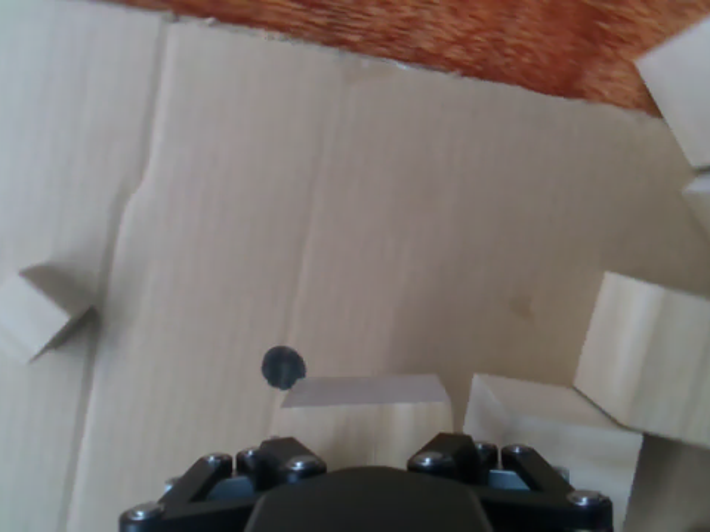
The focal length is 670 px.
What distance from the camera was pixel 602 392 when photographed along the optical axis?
0.302m

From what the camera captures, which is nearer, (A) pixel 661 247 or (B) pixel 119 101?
(B) pixel 119 101

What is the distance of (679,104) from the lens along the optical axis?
31.2cm

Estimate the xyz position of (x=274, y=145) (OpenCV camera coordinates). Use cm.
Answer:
(-3.8, -5.7, 31.8)

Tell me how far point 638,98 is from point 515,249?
0.321ft

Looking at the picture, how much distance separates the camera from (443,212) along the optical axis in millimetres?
326

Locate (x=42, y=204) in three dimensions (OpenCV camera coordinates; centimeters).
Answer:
(-14.4, -2.8, 31.5)

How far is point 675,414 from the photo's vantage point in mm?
281

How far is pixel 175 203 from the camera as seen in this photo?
318 mm

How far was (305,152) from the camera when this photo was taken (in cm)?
31.9

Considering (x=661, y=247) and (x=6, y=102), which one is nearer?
(x=6, y=102)

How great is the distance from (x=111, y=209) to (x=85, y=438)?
4.39 inches

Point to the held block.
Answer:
(361,411)

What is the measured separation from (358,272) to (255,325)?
57 millimetres

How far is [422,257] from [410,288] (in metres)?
0.016

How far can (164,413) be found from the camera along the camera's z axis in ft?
1.083

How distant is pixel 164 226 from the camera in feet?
1.047
